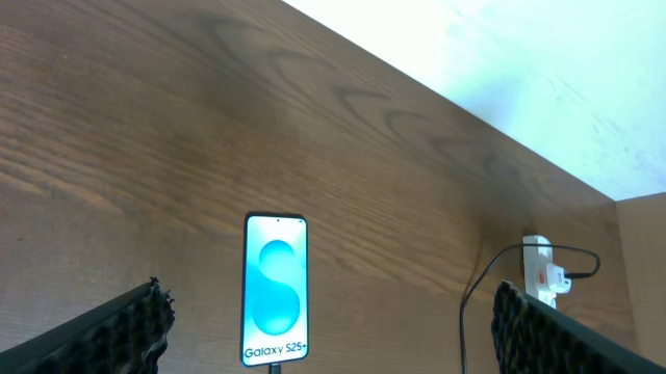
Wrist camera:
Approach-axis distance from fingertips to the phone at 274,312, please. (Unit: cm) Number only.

19.9

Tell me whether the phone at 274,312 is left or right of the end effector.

left

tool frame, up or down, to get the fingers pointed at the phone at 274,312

down

